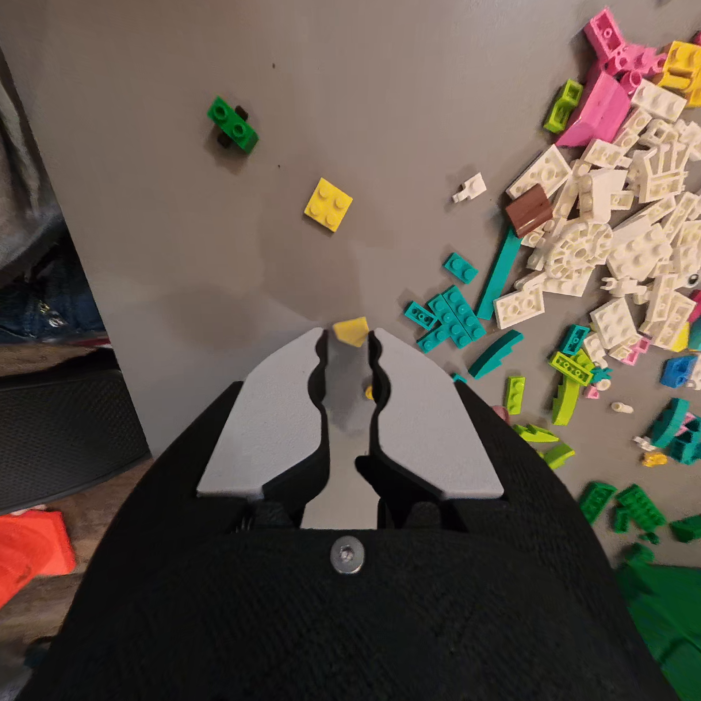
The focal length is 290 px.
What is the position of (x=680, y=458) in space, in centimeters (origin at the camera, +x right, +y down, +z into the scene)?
(21.5, 7.0, 19.1)

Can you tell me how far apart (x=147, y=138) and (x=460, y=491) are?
0.168 meters

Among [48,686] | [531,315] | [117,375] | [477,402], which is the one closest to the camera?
[48,686]

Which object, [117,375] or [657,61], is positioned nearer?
[657,61]

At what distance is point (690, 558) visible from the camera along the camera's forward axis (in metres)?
0.239

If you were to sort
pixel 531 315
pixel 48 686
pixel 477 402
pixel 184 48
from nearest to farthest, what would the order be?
pixel 48 686 → pixel 477 402 → pixel 184 48 → pixel 531 315

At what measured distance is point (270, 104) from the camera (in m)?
0.119

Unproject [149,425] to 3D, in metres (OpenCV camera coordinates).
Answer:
(-0.113, 0.042, 0.166)

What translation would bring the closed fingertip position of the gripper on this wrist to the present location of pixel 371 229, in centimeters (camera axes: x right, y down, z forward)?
(1.1, -4.8, -0.7)

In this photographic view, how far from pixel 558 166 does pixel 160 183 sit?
6.83 inches

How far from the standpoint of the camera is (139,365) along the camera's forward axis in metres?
0.153

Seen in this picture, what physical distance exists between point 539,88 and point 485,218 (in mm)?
52

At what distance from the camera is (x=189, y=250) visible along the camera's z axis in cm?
13.5

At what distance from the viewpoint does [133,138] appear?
0.119 m

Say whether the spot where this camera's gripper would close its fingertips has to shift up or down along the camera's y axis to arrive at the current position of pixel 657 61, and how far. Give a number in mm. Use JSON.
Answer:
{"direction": "up", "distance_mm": 109}

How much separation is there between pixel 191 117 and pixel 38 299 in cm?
24.8

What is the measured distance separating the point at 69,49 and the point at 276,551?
0.595ft

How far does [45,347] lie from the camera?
0.297 m

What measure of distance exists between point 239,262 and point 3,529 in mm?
1616

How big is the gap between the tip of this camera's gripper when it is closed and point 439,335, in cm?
4.7

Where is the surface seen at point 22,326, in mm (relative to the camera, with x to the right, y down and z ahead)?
(-298, -22, 267)

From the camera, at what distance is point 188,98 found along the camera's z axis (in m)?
0.116

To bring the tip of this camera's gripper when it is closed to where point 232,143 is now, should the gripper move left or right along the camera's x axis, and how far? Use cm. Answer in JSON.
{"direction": "left", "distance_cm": 4.8}

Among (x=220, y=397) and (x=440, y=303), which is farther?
(x=440, y=303)

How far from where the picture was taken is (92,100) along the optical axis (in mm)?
114

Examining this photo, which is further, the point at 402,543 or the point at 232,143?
the point at 232,143

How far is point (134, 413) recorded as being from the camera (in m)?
0.187
